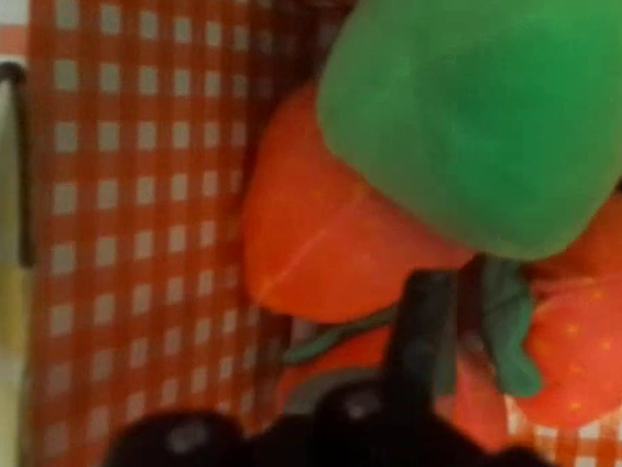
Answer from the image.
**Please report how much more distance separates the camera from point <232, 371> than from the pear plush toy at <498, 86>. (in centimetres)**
roughly 8.2 cm

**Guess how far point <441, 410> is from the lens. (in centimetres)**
roughly 13.4 cm

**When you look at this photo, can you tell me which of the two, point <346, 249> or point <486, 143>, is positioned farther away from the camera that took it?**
point <346, 249>

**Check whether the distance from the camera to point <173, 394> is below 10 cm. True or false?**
false

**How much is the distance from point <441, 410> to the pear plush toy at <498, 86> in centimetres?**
roughly 5.5 cm

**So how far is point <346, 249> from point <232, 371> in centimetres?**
roughly 4.8 cm

